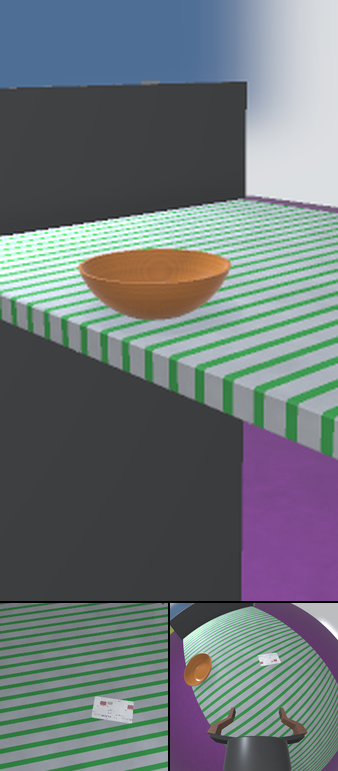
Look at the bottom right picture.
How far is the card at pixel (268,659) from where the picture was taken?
30.9 cm

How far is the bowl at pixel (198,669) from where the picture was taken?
29.1 cm

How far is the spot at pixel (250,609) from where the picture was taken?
43.6 cm

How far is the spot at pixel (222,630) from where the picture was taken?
35.7 cm

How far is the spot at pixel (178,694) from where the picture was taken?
108.0 cm

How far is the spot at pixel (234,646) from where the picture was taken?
32.4 cm

